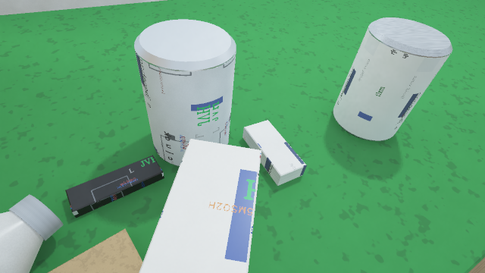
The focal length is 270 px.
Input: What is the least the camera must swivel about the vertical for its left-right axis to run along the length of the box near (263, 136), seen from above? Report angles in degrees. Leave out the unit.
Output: 62
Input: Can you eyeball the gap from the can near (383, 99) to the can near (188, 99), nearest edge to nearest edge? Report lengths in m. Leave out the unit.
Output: 0.130
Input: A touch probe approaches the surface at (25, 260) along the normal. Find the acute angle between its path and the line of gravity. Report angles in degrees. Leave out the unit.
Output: 87
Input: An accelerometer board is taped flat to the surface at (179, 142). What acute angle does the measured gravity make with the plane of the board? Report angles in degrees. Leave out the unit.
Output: 0
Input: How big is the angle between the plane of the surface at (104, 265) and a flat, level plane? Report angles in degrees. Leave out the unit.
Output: 0
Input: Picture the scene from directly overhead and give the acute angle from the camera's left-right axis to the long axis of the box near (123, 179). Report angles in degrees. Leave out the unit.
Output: 35
